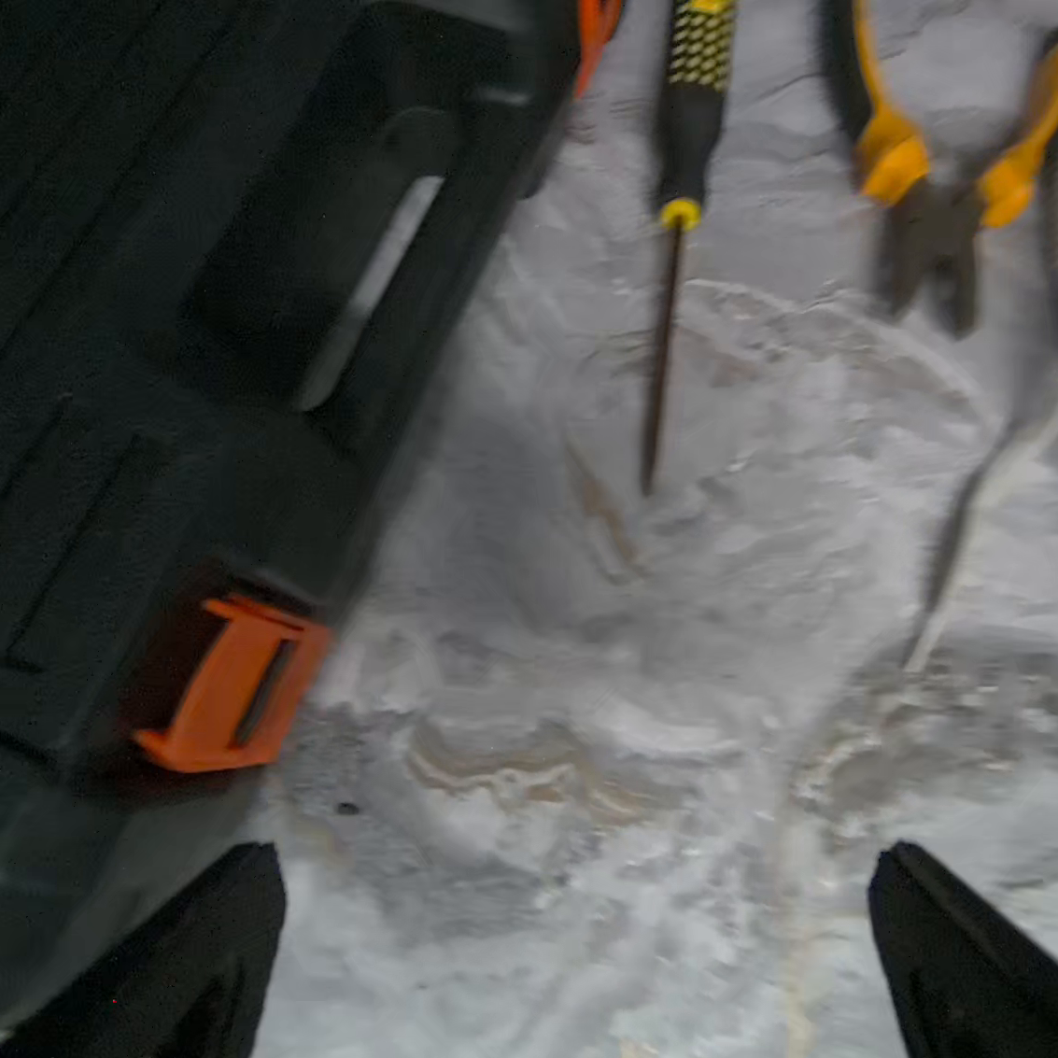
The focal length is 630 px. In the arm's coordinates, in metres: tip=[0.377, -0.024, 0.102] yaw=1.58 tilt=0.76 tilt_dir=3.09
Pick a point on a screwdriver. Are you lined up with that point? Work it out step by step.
Screwdriver: at (698, 63)
Spot straight below the gripper: (563, 809)
Offset right in the picture ~ 0.047 m
Offset up in the picture ~ 0.238 m
Picture right, in the arm's axes = (cos(yaw), sin(yaw)) = (cos(1.58), sin(1.58)) = (-0.009, 1.000)
Picture up, in the arm's axes = (-sin(yaw), cos(yaw)) = (-1.000, -0.009)
Move = offset right * picture right + offset up * picture up = 0.047 * (-0.009, 1.000) + 0.238 * (-1.000, -0.009) = (-0.238, 0.045) m
New position = tip + move = (0.377, -0.024) + (-0.238, 0.045) = (0.139, 0.021) m
Length of the move = sqrt((-0.238)**2 + 0.045**2) = 0.242 m
Lined up (within 0.02 m)? 0.242 >= 0.02, so no
